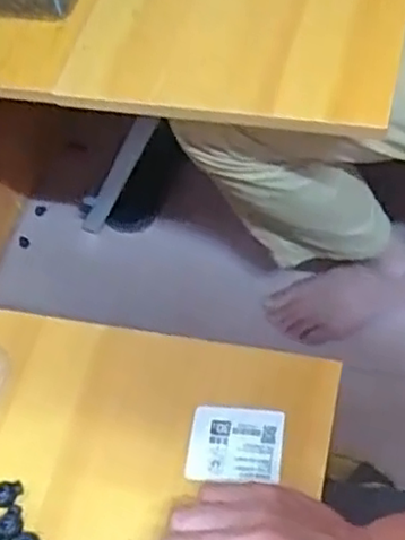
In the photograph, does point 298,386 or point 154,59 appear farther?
point 154,59

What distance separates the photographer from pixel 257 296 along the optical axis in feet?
3.638

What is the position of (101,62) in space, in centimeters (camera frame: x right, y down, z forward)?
(-9.2, -19.0, 70.5)

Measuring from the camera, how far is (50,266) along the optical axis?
3.910 feet

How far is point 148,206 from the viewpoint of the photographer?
1222mm

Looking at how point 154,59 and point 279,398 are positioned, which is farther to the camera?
point 154,59

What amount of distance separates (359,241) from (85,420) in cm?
48.4

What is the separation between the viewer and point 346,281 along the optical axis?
1.063 meters

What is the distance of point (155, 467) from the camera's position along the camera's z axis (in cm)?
49.5

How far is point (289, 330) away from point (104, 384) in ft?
1.959

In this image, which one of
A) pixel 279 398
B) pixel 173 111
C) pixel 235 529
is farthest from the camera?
pixel 173 111

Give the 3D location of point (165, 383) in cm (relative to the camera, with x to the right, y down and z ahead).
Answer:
(-2.4, 7.7, 52.4)

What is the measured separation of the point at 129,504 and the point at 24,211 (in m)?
0.846

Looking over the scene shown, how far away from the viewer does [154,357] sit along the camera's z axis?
0.534 metres

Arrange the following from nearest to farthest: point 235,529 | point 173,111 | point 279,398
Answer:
point 235,529 < point 279,398 < point 173,111

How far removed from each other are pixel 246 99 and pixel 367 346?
51.9 cm

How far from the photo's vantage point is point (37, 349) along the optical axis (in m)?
0.545

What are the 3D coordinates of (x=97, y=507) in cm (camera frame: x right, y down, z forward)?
(-6.5, 14.8, 48.8)

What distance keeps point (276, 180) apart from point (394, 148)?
0.121 meters

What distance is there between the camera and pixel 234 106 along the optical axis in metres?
0.645

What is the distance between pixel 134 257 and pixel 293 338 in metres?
0.272

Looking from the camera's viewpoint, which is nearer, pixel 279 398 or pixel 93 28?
pixel 279 398

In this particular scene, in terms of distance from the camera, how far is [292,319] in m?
1.091
